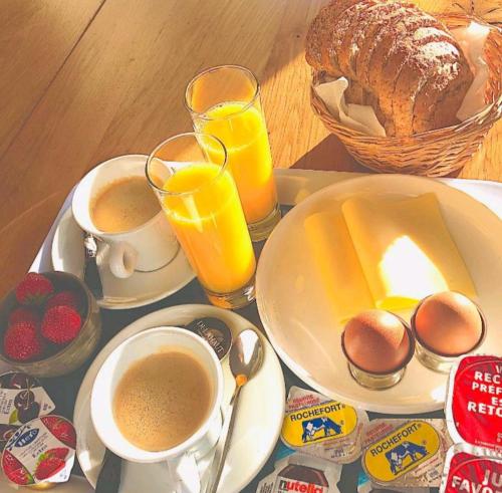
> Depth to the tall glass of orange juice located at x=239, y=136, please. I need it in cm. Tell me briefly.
The camera is 67.5 centimetres from the tall glass of orange juice located at x=239, y=136.
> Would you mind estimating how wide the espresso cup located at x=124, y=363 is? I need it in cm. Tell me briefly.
It's about 8.7 centimetres across.
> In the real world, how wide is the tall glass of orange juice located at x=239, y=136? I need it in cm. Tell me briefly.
4.8 centimetres, roughly.
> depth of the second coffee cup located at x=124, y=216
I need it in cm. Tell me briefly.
Maybe 71.0 centimetres.
